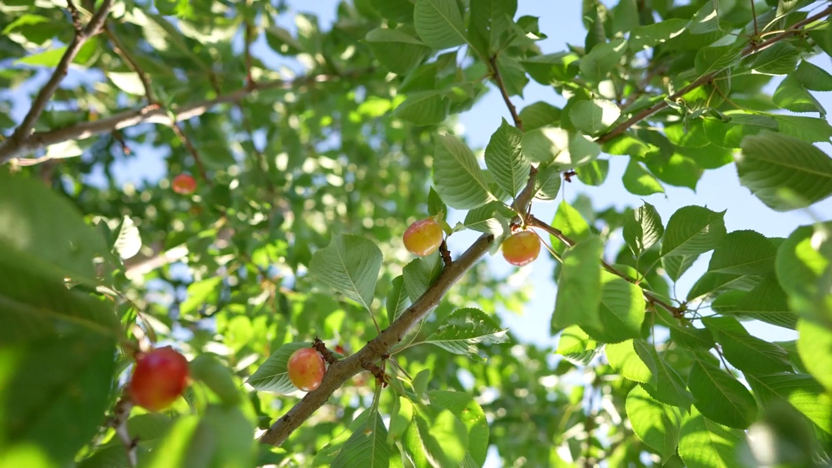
the thick branch at (376, 344) z distance from camera: 34 cm.
farther from viewpoint the ripe red cherry at (158, 378) vs pixel (774, 362): Pixel (774, 362).
more distant of pixel (492, 69) / pixel (166, 379): Pixel (492, 69).
pixel (10, 333) z-depth: 19 cm.
the ripe red cherry at (158, 378) ↔ the thick branch at (376, 344) distance: 14 cm.
